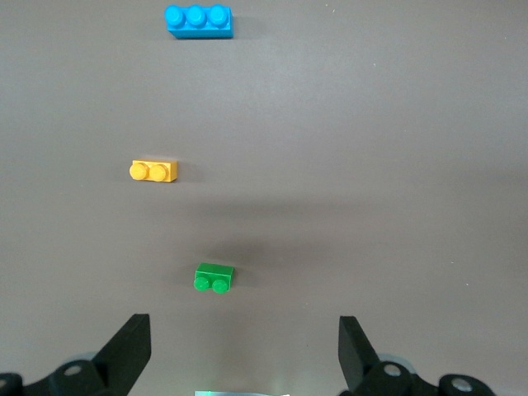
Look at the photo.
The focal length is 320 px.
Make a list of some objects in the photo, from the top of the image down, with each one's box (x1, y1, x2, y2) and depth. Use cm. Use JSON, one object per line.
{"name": "blue toy brick", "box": [164, 4, 233, 39], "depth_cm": 45.3}
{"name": "yellow toy brick", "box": [130, 159, 177, 182], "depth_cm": 50.4}
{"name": "green toy brick", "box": [194, 263, 234, 294], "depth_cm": 54.4}

